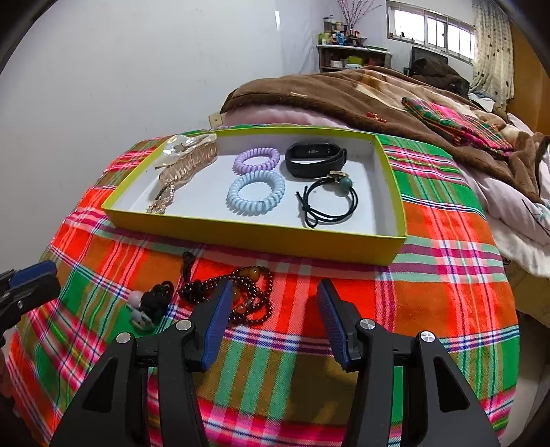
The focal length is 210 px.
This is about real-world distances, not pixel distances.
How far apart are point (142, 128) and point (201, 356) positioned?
1.047 metres

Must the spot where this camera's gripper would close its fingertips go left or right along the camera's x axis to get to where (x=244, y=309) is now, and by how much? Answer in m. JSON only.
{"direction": "left", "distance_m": 0.019}

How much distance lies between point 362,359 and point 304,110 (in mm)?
443

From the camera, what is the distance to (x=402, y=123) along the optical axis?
0.392 m

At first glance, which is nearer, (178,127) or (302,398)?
(302,398)

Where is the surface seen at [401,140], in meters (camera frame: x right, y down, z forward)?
(0.192, -0.136, 0.254)

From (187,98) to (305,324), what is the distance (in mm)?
1160

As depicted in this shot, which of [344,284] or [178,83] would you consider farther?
[178,83]

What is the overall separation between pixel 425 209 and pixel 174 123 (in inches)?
43.65

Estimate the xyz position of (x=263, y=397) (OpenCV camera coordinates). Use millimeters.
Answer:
(-5, 92, 90)

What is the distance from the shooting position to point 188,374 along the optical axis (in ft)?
0.178

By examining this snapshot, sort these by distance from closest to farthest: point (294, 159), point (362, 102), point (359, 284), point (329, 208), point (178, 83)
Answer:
point (359, 284), point (329, 208), point (294, 159), point (362, 102), point (178, 83)

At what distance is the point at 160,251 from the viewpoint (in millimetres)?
166

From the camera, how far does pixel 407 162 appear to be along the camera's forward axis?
0.216 m

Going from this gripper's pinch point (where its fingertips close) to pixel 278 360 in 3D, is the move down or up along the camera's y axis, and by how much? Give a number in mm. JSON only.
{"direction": "down", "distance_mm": 37}

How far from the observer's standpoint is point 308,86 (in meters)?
0.431

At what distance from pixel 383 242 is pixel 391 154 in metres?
0.179

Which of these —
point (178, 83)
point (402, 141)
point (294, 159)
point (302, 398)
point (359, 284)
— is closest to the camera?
point (302, 398)

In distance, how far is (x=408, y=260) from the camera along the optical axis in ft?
0.436

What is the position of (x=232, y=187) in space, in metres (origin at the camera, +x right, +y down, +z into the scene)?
(-0.039, -0.042, 0.197)

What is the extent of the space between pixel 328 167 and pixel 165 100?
1004 mm

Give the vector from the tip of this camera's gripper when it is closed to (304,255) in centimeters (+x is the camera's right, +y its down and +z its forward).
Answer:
(2.0, -2.0, 1.4)

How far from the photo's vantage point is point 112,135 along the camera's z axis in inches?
25.59

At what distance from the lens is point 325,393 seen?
3.47 inches

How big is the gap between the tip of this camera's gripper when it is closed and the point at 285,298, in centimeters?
0.9

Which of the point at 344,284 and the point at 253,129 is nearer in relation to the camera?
the point at 344,284

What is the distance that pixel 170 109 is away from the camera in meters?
0.835
